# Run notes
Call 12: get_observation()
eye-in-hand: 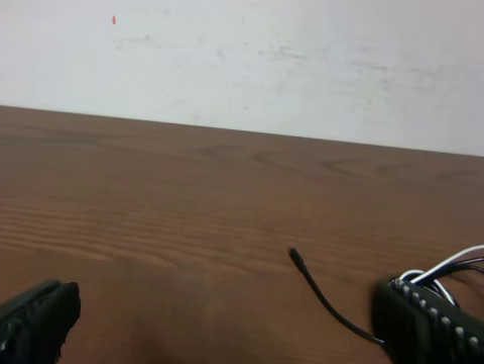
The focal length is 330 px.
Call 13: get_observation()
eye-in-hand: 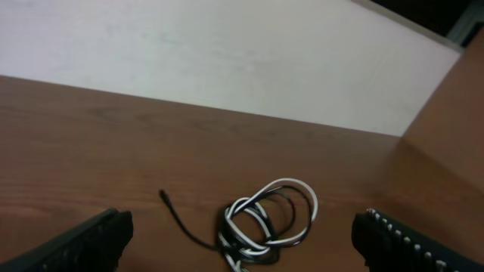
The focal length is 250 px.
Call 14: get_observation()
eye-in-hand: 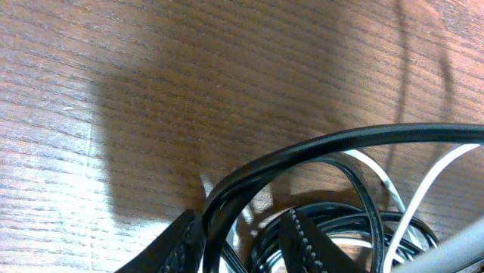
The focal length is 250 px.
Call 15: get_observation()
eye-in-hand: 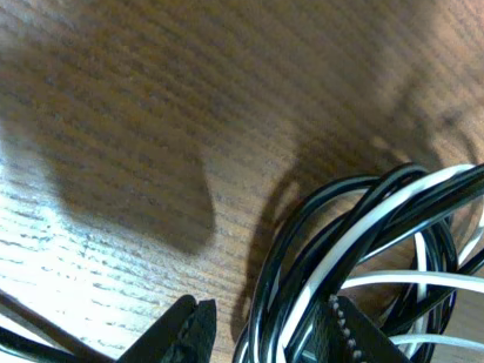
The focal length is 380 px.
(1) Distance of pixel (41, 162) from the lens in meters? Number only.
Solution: 0.085
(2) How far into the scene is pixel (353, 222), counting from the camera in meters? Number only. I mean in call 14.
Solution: 0.111
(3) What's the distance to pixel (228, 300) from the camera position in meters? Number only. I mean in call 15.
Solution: 0.119
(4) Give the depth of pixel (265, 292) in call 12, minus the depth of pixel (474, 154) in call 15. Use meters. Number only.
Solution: 0.171
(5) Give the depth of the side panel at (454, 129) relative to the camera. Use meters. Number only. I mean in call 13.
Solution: 0.856
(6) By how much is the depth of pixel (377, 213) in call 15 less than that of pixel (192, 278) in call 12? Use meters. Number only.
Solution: 0.205
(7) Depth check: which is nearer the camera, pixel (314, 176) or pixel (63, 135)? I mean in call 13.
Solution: pixel (63, 135)
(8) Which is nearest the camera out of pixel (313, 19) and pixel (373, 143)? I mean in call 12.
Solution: pixel (313, 19)
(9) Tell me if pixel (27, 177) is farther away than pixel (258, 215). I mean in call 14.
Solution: No.
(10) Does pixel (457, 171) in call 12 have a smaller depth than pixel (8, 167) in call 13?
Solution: No.
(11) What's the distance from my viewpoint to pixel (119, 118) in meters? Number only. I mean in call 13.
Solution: 0.460
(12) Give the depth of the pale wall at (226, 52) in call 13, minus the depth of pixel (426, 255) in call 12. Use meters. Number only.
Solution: 0.191
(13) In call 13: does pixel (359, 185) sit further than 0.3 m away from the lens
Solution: Yes.
